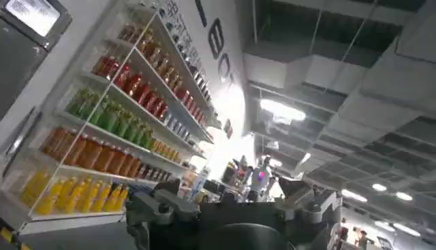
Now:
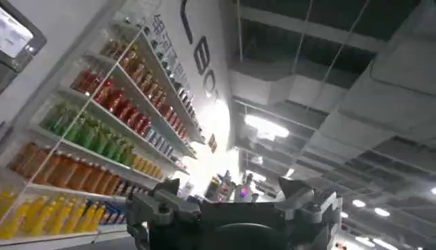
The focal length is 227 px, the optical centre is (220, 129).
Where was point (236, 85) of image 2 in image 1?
[251, 68]
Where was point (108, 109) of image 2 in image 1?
[128, 93]
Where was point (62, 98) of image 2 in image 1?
[84, 83]
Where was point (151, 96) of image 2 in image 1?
[168, 79]
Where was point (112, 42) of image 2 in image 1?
[128, 26]
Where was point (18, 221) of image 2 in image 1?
[54, 199]
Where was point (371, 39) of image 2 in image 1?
[397, 11]
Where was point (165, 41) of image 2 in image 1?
[179, 23]
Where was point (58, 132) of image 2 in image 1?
[83, 116]
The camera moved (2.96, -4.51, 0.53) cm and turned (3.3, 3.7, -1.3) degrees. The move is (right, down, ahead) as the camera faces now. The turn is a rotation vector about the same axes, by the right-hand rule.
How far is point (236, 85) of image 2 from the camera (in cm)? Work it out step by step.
Match in image 1: (251, 68)
Lens distortion: small
With the camera's turn undone = (251, 68) rotated by (-3.3, -3.7, 1.3) degrees = (237, 83)
Disparity in y = 83 - 85 = -2 px, too small to triangulate
Estimated depth ~ 511.7 cm
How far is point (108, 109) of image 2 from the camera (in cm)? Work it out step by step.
Match in image 1: (128, 93)
Lens distortion: small
With the camera's turn undone = (128, 93) rotated by (-3.3, -3.7, 1.3) degrees = (112, 103)
Disparity in y = 103 - 109 = -6 px, too small to triangulate
Estimated depth ~ 176.9 cm
